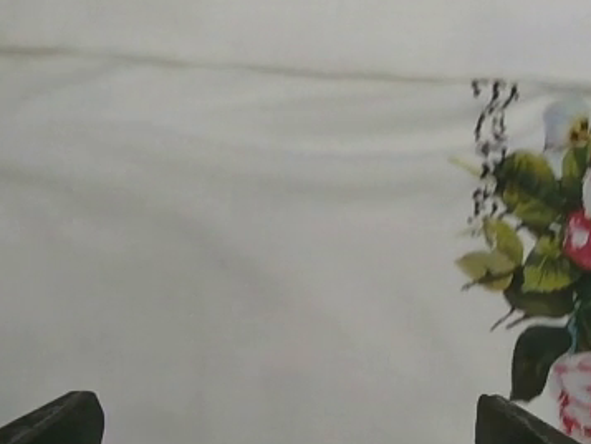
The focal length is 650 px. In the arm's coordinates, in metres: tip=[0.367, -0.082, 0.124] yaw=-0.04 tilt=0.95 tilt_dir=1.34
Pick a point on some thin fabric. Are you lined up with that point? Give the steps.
Thin fabric: pixel (295, 176)
Going straight down, the gripper lands at: (222, 385)
Gap right in the picture: about 0.029 m
Gap up in the picture: about 0.086 m
Picture right, in the arm's axes = (cos(yaw), sin(yaw)) = (cos(-0.04), sin(-0.04)) = (0.999, -0.040)
Picture up, in the arm's axes = (-sin(yaw), cos(yaw)) = (0.040, 0.999)
Move = gap right * picture right + gap up * picture up = 0.029 * (0.999, -0.040) + 0.086 * (0.040, 0.999) = (0.032, 0.085) m
Target = tip + move = (0.367, -0.082) + (0.032, 0.085) = (0.399, 0.003) m
Distance to move = sqrt(0.032^2 + 0.085^2) = 0.091 m
Lined up (within 0.02 m)? 0.091 >= 0.02, so no
